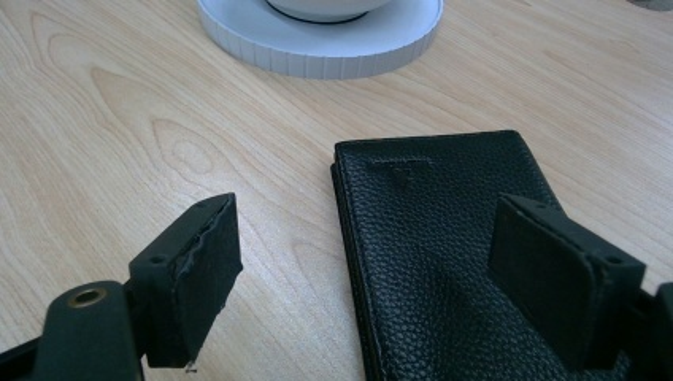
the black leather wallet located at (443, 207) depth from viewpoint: 14 cm.
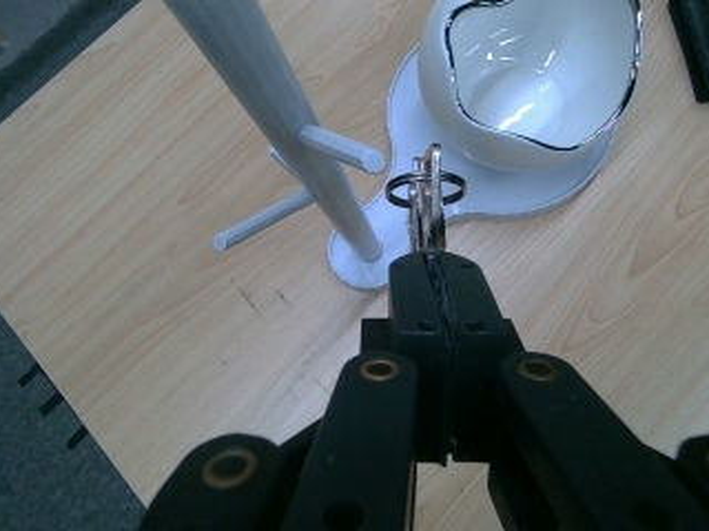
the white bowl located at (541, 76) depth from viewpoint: 35 cm.
